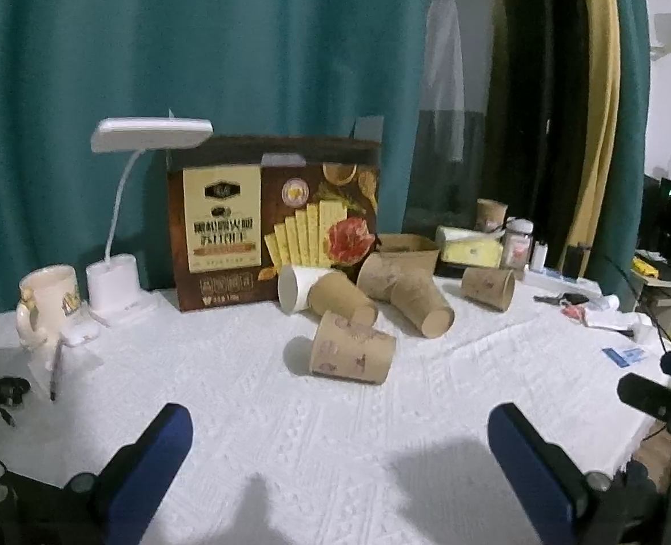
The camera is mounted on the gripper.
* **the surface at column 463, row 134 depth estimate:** 1387mm.
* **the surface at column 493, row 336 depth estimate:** 481mm.
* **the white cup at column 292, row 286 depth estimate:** 499mm.
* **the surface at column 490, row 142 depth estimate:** 1264mm.
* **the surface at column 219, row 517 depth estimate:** 205mm.
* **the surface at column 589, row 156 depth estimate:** 879mm.
